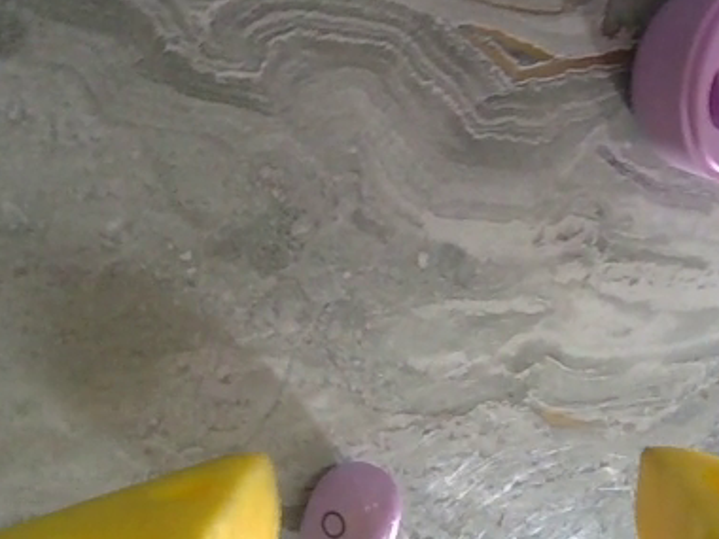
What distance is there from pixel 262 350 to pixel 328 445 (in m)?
0.02

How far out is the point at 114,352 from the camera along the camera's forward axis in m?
0.11

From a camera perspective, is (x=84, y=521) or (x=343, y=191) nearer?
(x=84, y=521)

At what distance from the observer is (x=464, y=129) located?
12.4 cm

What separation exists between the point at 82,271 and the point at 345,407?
5.0 cm

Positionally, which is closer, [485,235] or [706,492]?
[706,492]

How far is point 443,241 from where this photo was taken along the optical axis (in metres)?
0.13

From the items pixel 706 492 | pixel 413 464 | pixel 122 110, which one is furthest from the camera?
pixel 413 464

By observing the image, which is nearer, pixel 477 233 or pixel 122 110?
pixel 122 110

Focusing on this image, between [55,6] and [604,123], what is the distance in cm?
9.9

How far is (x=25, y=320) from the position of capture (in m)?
0.10

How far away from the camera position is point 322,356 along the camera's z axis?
12.4 cm

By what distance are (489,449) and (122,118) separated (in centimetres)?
9.8

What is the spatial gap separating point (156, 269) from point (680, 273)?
123mm

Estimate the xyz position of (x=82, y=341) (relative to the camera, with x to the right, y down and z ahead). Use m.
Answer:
(-0.036, 0.009, 0.103)

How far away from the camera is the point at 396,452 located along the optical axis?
0.14m

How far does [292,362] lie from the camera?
0.12 metres

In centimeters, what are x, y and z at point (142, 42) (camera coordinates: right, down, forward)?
(-2.7, -2.8, 9.4)

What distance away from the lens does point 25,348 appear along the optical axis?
0.10m

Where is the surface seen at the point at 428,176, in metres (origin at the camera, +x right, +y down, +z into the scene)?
(0.012, -0.016, 0.123)

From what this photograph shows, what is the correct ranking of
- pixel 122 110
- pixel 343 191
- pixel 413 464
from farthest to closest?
pixel 413 464 > pixel 343 191 > pixel 122 110

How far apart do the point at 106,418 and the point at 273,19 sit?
0.06 m

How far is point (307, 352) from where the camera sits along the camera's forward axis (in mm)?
122
